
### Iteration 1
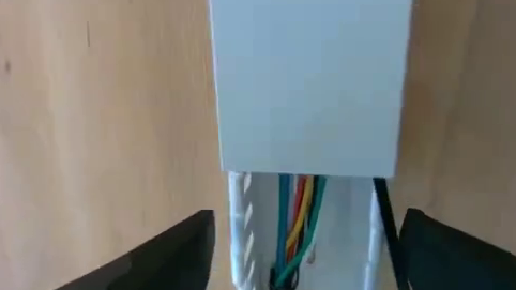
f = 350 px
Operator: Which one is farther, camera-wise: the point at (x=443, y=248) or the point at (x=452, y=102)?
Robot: The point at (x=452, y=102).

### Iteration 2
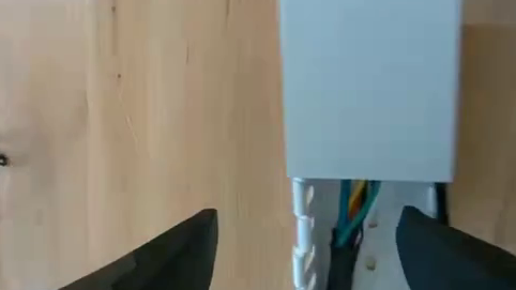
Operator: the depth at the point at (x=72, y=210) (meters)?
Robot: Around 0.221 m.
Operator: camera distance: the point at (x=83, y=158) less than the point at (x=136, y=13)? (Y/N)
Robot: N.
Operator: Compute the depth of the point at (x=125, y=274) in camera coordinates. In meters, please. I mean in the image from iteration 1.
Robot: Around 0.065 m.
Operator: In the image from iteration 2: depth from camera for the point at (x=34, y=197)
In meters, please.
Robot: Around 0.231 m.
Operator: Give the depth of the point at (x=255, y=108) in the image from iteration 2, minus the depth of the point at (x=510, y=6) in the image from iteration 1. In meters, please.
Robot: 0.048 m.
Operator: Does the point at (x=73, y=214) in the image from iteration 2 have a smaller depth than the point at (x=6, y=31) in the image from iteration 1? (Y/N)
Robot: N.
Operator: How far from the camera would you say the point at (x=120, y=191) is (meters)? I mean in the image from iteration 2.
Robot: Around 0.203 m.
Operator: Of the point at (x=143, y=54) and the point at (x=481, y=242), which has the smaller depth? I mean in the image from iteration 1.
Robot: The point at (x=481, y=242).
